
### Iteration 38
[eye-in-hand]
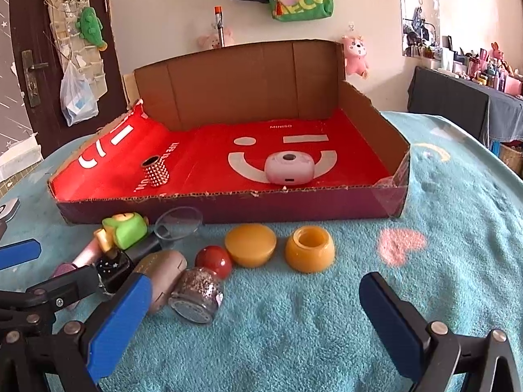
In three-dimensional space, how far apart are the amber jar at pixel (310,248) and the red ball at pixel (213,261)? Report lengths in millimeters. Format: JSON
{"answer_mm": 66}


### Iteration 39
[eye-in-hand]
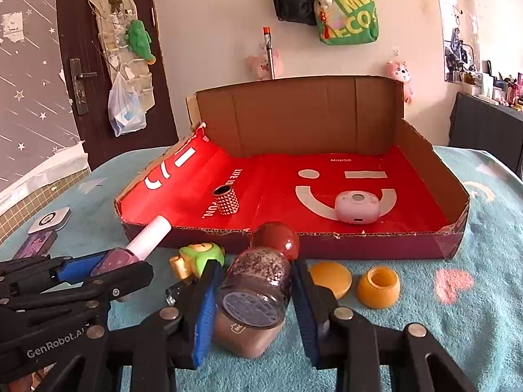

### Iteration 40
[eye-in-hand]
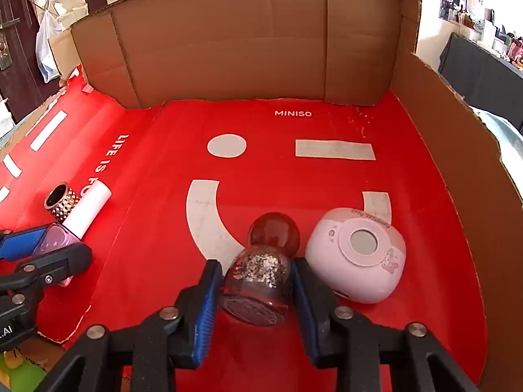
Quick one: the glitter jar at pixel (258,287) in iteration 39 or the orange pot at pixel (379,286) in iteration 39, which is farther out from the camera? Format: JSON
{"answer": "orange pot"}

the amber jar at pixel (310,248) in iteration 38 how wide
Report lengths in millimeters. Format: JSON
{"answer_mm": 36}

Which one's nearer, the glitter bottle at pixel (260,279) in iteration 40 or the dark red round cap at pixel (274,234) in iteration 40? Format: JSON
{"answer": "glitter bottle"}

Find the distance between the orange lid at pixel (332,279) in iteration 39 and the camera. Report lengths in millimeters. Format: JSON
{"answer_mm": 186}

